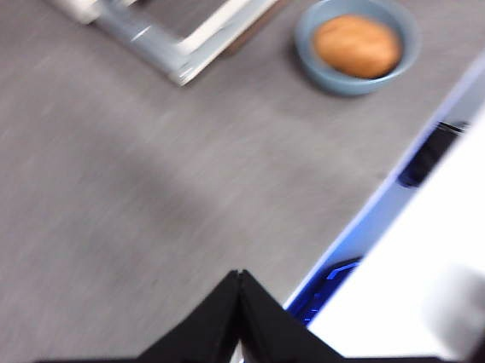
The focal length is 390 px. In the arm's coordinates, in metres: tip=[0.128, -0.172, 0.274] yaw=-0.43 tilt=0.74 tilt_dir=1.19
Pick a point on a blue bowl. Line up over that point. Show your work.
Blue bowl: pixel (348, 85)
Spot straight below the gripper: (253, 340)
Error right in the image ≈ 0.108 m
Error up in the image ≈ 0.258 m
Image right, in the arm's axes = (cos(yaw), sin(yaw)) = (cos(-0.43), sin(-0.43)) = (0.909, -0.417)
Image up, in the arm's axes = (-sin(yaw), cos(yaw)) = (0.417, 0.909)
Move = error right * image right + error up * image up = 0.108 * (0.909, -0.417) + 0.258 * (0.417, 0.909) = (0.206, 0.189) m
New position = tip + move = (0.128, -0.172) + (0.206, 0.189) = (0.334, 0.017) m
Length of the move = sqrt(0.206^2 + 0.189^2) = 0.280 m
Lined up before moving (within 0.02 m)? 0.280 >= 0.02, so no
